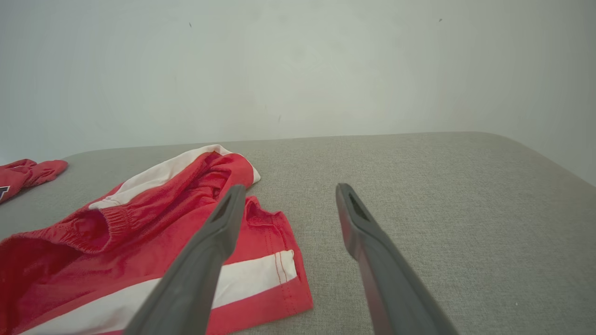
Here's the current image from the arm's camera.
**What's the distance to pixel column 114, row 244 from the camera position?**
roughly 21.1 centimeters

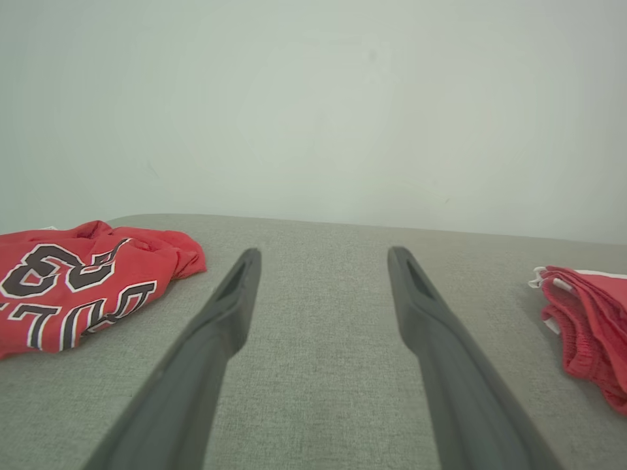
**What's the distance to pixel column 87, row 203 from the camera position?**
roughly 64.1 centimeters

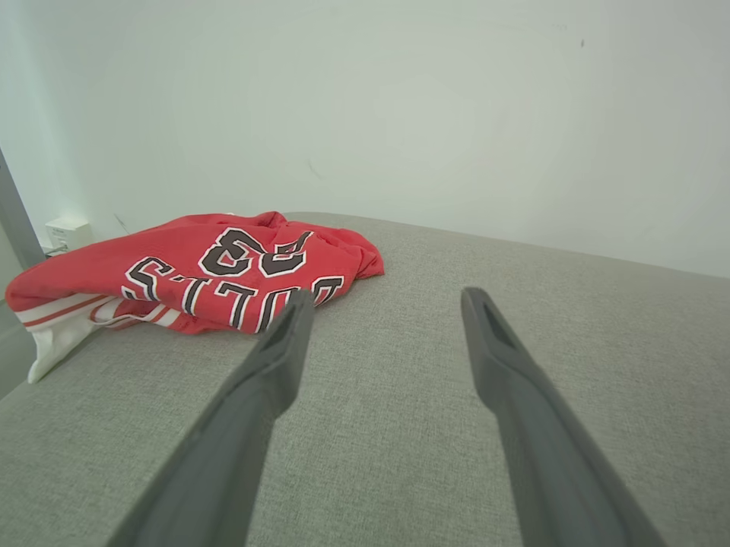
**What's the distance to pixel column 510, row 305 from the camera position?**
roughly 31.7 centimeters

